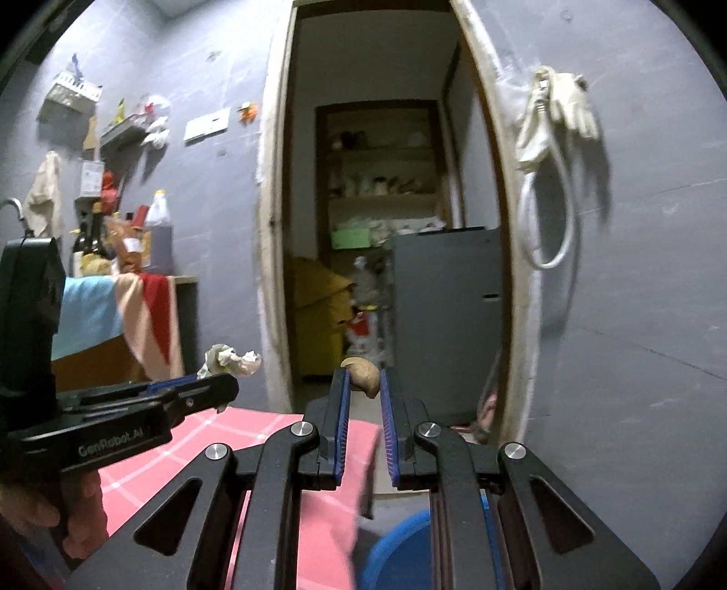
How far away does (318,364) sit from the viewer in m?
1.706

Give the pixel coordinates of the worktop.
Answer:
[218,440]

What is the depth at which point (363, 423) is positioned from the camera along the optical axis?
15.14 inches

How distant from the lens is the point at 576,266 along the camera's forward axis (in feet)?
1.875

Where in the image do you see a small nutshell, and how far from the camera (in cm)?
(362,376), 12.2 cm

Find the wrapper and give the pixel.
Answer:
(230, 358)

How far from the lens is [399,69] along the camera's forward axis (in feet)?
4.657

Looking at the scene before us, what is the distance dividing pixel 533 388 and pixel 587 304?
0.969ft

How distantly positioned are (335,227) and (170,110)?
1.382 m

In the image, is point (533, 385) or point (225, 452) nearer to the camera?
point (225, 452)

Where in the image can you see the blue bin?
(395, 549)

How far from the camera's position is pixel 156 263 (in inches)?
22.30

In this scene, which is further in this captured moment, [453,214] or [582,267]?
[453,214]

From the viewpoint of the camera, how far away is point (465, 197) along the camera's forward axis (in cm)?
162.2

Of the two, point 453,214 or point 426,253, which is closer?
point 426,253

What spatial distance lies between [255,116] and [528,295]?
3.114 ft

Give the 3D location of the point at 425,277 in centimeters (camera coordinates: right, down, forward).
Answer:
(24.6, -9.3, 103.8)

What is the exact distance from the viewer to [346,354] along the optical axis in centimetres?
164.8

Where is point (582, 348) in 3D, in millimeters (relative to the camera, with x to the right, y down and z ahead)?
(573, 121, 547)

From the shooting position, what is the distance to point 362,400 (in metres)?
1.514

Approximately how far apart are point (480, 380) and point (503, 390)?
0.999 feet
